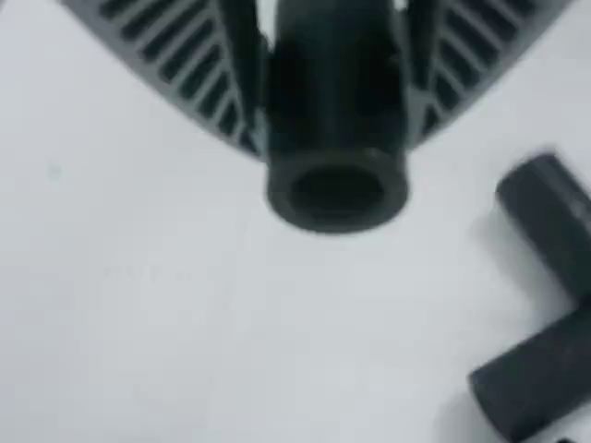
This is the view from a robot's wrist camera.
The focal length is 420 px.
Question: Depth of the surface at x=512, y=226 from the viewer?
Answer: Its depth is about 8.7 in.

